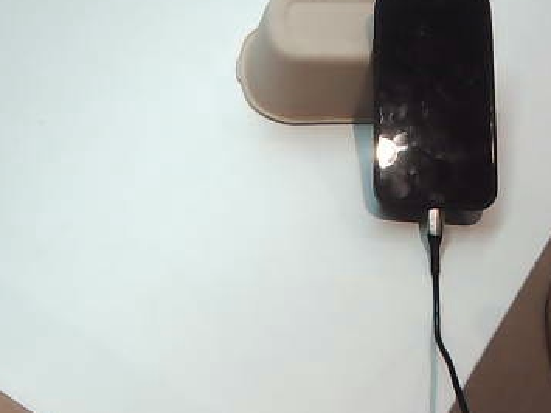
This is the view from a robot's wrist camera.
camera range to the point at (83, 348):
16.5 in.
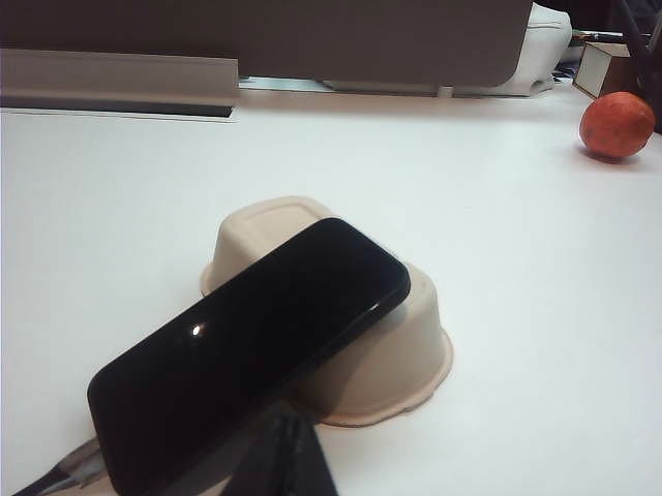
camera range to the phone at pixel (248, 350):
8.8 in.
